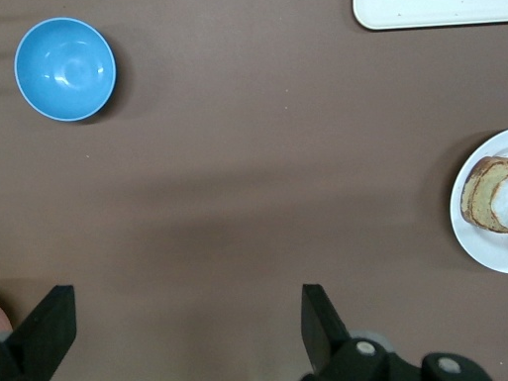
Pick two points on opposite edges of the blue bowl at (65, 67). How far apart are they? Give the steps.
True size ≈ 13.7 cm
Edges: (65, 18), (65, 121)
Size in pixels = 121 − 18 = 103 px
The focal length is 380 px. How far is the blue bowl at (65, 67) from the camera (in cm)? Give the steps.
Depth = focal length × true size / size in pixels = 380 × 13.7 / 103 = 50.5 cm
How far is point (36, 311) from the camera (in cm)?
12.7
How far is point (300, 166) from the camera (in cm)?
57.2
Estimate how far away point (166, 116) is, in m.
0.564
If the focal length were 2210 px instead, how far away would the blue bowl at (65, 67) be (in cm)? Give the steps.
Depth = focal length × true size / size in pixels = 2210 × 13.7 / 103 = 294.0 cm
